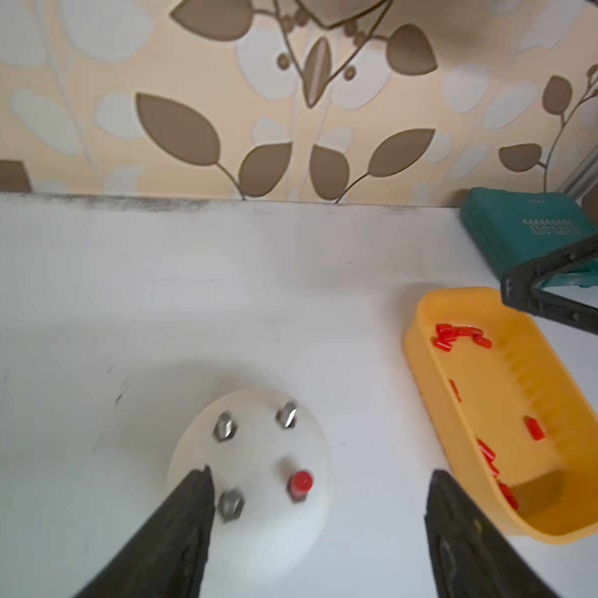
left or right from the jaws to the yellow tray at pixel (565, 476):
right
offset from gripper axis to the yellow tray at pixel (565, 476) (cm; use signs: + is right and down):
(26.9, 24.0)
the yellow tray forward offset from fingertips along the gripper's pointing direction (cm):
18.0
